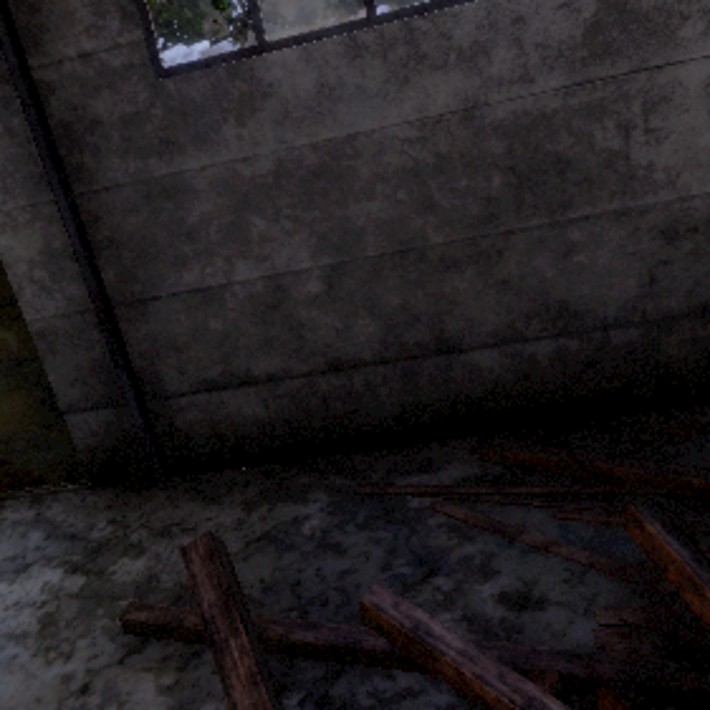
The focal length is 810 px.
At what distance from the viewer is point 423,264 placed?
29.8 ft

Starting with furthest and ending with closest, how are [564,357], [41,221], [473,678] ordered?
[564,357], [41,221], [473,678]

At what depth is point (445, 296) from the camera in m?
9.26

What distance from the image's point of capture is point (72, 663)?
765 cm

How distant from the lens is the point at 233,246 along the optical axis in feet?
29.5

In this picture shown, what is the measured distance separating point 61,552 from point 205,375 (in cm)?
276

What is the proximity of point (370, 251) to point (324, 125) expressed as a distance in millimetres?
1447

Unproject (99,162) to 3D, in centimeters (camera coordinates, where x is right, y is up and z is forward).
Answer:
(-280, 208, 860)

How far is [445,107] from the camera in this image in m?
8.36

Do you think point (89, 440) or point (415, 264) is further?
point (89, 440)

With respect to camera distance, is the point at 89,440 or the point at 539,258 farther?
the point at 89,440

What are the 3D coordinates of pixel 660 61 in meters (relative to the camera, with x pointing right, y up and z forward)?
(2.85, 2.77, 8.20)

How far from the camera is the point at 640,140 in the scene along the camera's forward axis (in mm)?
8513

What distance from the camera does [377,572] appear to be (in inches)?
321

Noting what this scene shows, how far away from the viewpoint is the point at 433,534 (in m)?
8.54

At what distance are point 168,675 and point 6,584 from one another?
285 cm

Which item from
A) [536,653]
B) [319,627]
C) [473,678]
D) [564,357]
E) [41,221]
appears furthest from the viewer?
[564,357]

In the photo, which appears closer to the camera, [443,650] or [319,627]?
[443,650]

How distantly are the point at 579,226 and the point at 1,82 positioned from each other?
247 inches

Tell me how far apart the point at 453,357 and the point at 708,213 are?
9.75 ft

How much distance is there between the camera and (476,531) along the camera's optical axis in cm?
847

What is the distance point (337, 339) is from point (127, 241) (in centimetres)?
266

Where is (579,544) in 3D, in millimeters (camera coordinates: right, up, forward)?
(2125, -1844, 8066)
